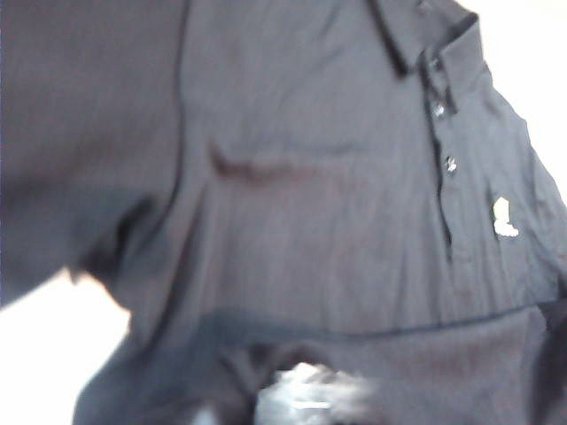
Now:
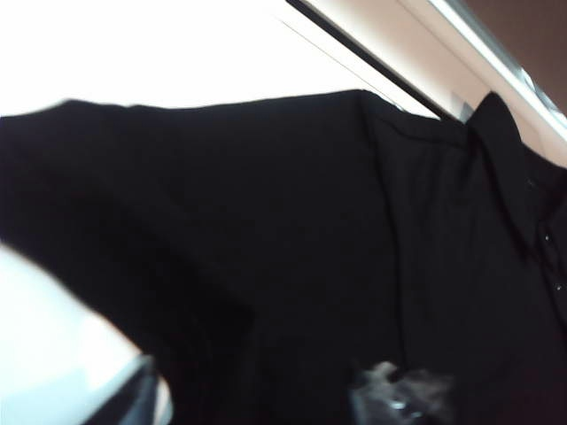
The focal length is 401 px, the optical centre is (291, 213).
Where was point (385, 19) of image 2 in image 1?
out of view
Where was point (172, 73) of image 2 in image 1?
out of view
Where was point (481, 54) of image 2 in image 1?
out of view
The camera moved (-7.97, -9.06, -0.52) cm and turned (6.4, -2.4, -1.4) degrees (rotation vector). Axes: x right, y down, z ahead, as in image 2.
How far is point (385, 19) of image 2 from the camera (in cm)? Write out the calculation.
In image 1: out of view, so can't triangulate
Depth ≈ 28.5 cm
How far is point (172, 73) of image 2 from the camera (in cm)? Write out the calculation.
In image 1: out of view, so can't triangulate
Depth ≈ 14.8 cm
